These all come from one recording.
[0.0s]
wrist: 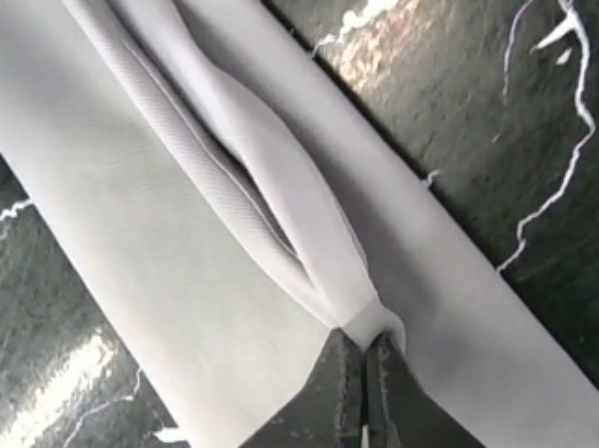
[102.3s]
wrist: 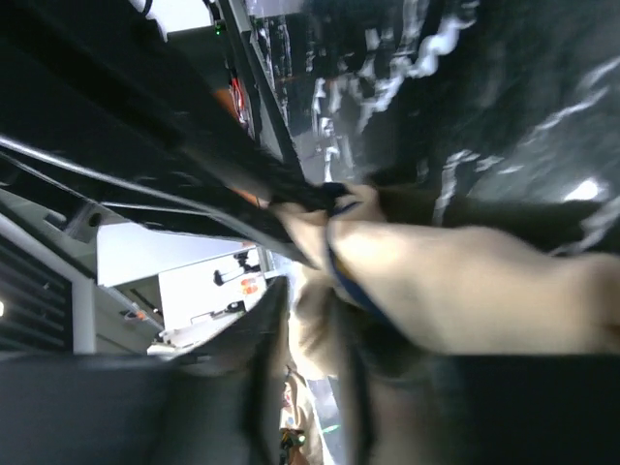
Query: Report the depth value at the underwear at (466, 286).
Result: about 0.062m
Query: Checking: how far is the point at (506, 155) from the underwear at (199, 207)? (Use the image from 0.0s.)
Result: about 0.069m
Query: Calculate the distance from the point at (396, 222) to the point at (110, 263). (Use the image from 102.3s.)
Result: about 2.850m
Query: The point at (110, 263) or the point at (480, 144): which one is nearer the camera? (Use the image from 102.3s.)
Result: the point at (480, 144)
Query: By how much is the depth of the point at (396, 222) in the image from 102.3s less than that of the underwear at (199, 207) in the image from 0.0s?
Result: 0.057m
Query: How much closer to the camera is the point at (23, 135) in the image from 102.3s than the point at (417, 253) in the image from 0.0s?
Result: 0.067m
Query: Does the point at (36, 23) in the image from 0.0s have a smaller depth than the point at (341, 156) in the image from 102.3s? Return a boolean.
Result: false
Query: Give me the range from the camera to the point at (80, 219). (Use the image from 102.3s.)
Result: about 0.140m
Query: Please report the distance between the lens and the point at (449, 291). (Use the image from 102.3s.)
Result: about 0.066m
